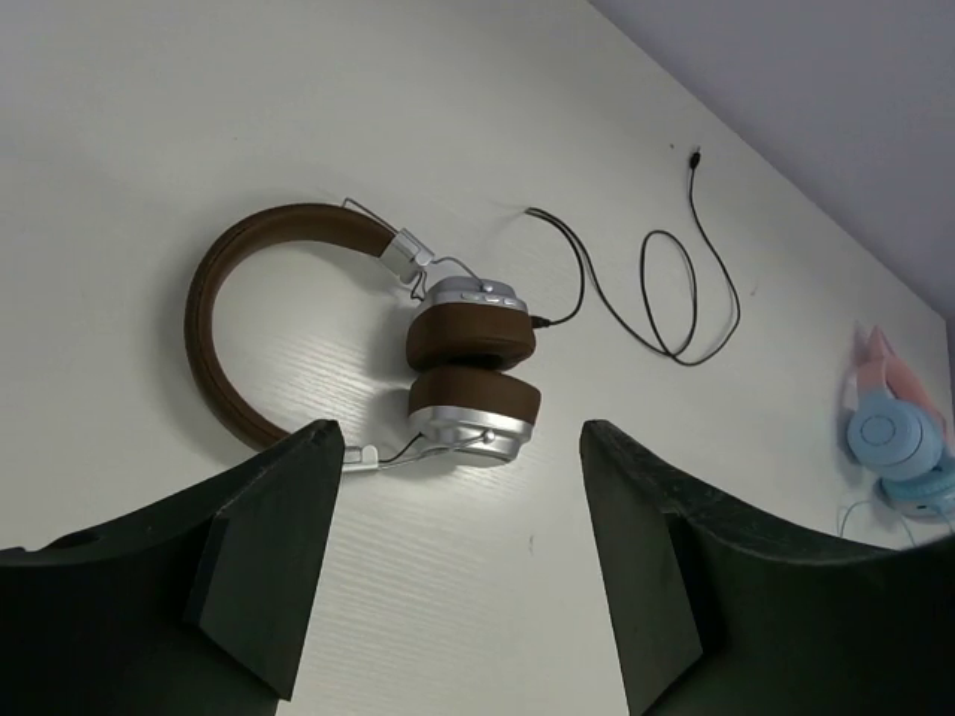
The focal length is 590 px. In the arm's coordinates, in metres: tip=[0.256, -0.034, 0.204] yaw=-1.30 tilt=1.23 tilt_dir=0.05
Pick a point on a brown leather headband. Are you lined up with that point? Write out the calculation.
Brown leather headband: pixel (296, 223)
Where the gripper would land, going straight down: (280, 484)
Gap right in the image ≈ -0.010 m (as if seen from straight overhead; perspective puts the point's pixel right of the landing spot)
Gap up in the image ≈ 0.140 m
Image right, in the arm's axes = (cos(yaw), sin(yaw)) = (cos(-1.30), sin(-1.30)) = (0.267, -0.964)
Image up, in the arm's axes = (-sin(yaw), cos(yaw)) = (0.964, 0.267)
Move = gap right × image right + gap up × image up = -0.010 × (0.267, -0.964) + 0.140 × (0.964, 0.267) = (0.132, 0.047) m
New position = tip + move = (0.256, -0.034) + (0.132, 0.047) = (0.388, 0.013) m
Distance to move = √(0.132² + 0.047²) = 0.140 m
Lined up (within 0.02 m)? 0.140 ≥ 0.02, so no
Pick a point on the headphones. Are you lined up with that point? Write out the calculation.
Headphones: pixel (469, 331)
Where the gripper would land, going straight down: (280, 484)
Gap right in the image ≈ 0.079 m
Gap up in the image ≈ 0.081 m
Image right, in the arm's axes = (cos(yaw), sin(yaw)) = (cos(-1.30), sin(-1.30)) = (0.267, -0.964)
Image up, in the arm's axes = (-sin(yaw), cos(yaw)) = (0.964, 0.267)
Move = gap right × image right + gap up × image up = 0.079 × (0.267, -0.964) + 0.081 × (0.964, 0.267) = (0.099, -0.055) m
New position = tip + move = (0.256, -0.034) + (0.099, -0.055) = (0.355, -0.089) m
Distance to move = √(0.099² + (-0.055)²) = 0.113 m
Lined up (within 0.02 m)? 0.113 ≥ 0.02, so no
